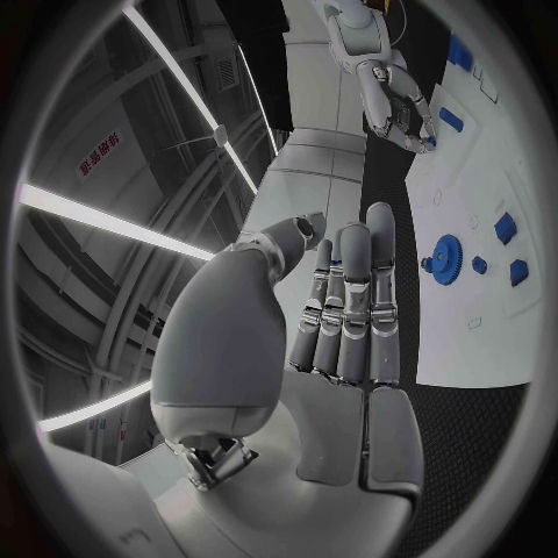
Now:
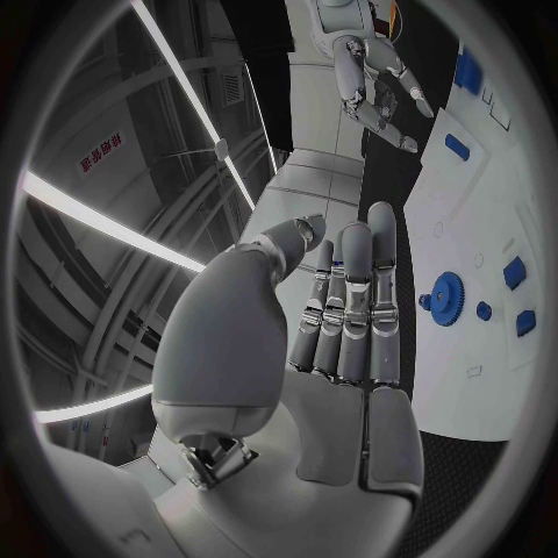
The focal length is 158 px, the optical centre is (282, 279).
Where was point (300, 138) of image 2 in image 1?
[300, 118]
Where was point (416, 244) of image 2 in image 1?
[418, 213]
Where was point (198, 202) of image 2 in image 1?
[200, 191]
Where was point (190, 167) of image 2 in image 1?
[189, 157]
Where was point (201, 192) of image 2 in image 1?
[203, 180]
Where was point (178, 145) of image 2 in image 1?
[176, 136]
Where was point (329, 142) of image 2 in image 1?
[330, 119]
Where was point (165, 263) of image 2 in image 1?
[172, 254]
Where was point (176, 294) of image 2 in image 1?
[183, 284]
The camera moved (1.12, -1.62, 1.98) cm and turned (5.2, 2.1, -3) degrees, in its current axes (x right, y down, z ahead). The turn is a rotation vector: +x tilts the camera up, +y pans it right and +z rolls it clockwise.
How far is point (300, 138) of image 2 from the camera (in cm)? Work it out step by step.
Match in image 1: (300, 118)
Lens distortion: too large to triangulate
Depth ≈ 185.0 cm
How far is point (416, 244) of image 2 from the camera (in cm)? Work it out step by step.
Match in image 1: (418, 213)
Lens distortion: too large to triangulate
Depth ≈ 24.0 cm
